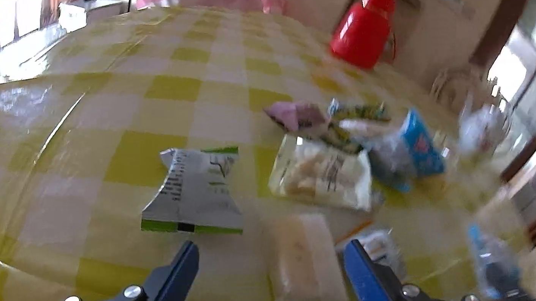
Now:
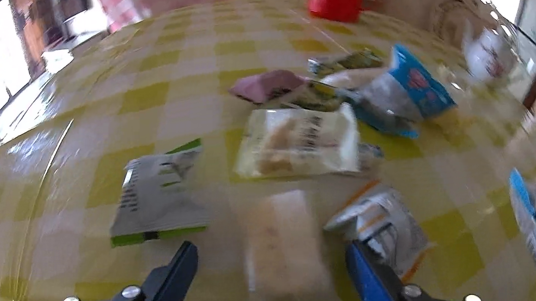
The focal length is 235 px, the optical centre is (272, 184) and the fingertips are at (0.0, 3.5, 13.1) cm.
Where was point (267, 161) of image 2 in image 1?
[296, 185]
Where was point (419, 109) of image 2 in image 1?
[416, 170]
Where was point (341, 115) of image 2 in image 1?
[358, 160]
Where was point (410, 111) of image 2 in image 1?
[408, 169]
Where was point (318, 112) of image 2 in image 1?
[341, 152]
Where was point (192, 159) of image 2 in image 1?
[230, 165]
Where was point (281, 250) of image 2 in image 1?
[308, 262]
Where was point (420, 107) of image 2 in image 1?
[418, 168]
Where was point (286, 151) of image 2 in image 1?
[313, 180]
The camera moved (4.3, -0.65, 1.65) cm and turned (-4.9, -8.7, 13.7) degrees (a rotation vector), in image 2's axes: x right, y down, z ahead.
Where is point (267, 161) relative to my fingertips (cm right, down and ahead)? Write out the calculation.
In image 1: (296, 185)
Lens distortion: small
Corrected for the turn = (296, 185) rotated by (4.9, 8.7, -13.7) degrees = (330, 155)
Shift in x = 330 - 267 = 63 px
Pixels from centre = 330 - 272 = 58 px
Depth = (focal length * move right - pixels from centre * move ahead) / shift = (235 * 4.3 - 58 * 1.65) / 63 = (1010.5 - 95.7) / 63 = 914.8 / 63 = 14.5 cm
Right of the camera = (x - centre x) * depth / focal length = (267 - 272) * 14.5 / 235 = -0.3 cm
Down from the camera = (y - centre y) * depth / focal length = (161 - 184) * 14.5 / 235 = -1.4 cm
Offset = (right, down, depth) - fingertips = (-0.3, -1.4, 14.5) - (0.0, 3.5, 13.1) = (-0.3, -4.9, 1.4) cm
Between the fingers? no
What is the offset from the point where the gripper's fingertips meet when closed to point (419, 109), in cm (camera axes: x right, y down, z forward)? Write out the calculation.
In image 1: (416, 170)
Lens distortion: significant, but it mostly cancels in the depth
Corrected for the turn = (416, 170) rotated by (4.9, 8.7, -13.7) degrees = (462, 104)
Shift in x = 462 - 419 = 43 px
Pixels from centre = 462 - 272 = 190 px
Depth = (focal length * move right - pixels from centre * move ahead) / shift = (235 * 4.3 - 190 * 1.65) / 43 = (1010.5 - 313.5) / 43 = 697 / 43 = 16.2 cm
Right of the camera ~ 12.3 cm
Down from the camera ~ -6.3 cm
Offset = (right, down, depth) - fingertips = (12.3, -6.3, 16.2) - (0.0, 3.5, 13.1) = (12.3, -9.8, 3.1) cm
Between the fingers? no
